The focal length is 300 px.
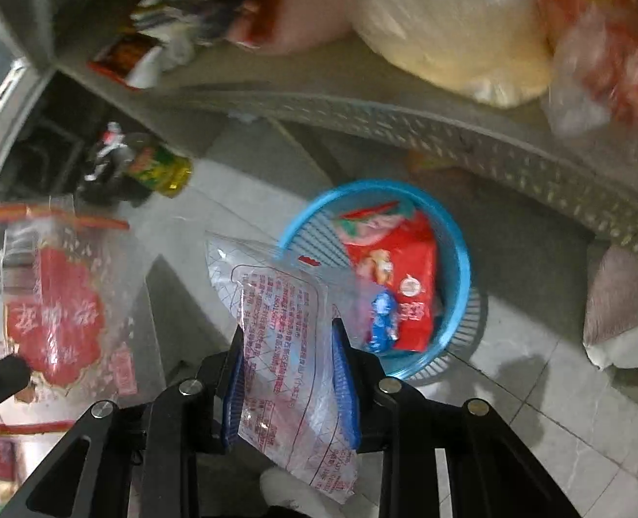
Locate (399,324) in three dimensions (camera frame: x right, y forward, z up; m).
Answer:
(0.108, 0.383, -0.087)

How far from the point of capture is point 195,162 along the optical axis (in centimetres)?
101.5

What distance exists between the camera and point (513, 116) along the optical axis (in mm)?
152

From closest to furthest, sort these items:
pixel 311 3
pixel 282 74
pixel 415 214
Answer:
pixel 311 3 → pixel 282 74 → pixel 415 214

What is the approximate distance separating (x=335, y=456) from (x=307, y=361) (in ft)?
0.128

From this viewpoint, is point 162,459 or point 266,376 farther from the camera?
point 266,376

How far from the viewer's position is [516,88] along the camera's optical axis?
0.145 m

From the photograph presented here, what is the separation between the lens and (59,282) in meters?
0.119

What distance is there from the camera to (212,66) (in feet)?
1.316

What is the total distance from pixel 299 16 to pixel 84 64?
803 millimetres

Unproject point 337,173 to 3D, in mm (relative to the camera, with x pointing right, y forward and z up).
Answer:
(40, 597, 175)

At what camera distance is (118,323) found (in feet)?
0.466

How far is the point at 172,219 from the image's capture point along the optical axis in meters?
0.967

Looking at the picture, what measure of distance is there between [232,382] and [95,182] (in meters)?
1.251

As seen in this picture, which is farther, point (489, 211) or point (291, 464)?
point (489, 211)

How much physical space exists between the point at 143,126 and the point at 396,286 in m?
0.954

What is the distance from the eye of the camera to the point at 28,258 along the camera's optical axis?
0.108 m

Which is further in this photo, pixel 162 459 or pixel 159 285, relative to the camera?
pixel 159 285

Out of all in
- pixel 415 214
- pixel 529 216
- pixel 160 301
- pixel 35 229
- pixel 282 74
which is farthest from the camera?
pixel 160 301

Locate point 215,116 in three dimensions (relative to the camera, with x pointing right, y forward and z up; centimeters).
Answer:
(-36.5, 95.8, 52.5)

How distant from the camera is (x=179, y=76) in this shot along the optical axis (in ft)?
1.565

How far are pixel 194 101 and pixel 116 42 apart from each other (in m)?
0.503

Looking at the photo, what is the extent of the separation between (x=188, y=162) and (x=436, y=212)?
0.973m
